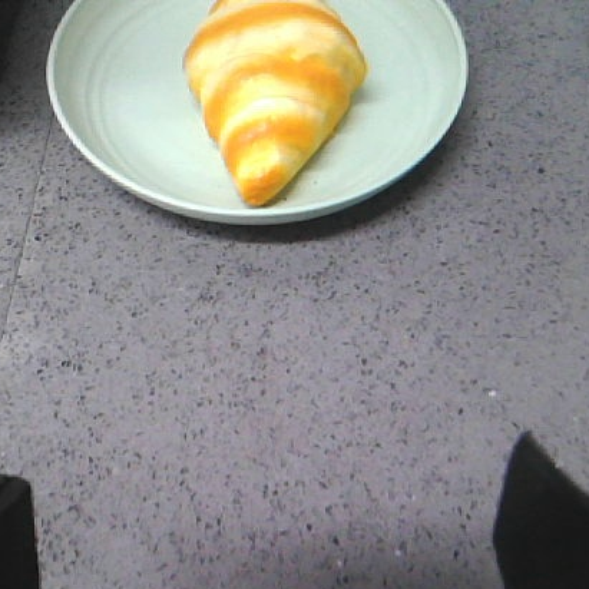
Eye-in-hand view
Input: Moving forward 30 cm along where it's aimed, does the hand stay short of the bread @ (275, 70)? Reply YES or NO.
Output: NO
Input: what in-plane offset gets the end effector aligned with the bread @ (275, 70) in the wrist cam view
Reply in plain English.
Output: 1 cm to the right and 7 cm up, roughly.
